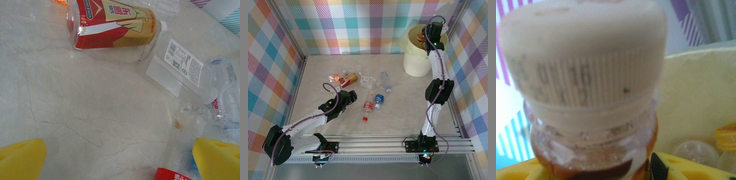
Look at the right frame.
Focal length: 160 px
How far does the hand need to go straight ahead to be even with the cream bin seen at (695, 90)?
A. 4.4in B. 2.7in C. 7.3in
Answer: B. 2.7in
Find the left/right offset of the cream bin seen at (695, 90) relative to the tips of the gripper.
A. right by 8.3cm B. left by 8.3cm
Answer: A. right by 8.3cm
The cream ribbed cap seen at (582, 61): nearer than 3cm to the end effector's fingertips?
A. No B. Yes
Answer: A. No
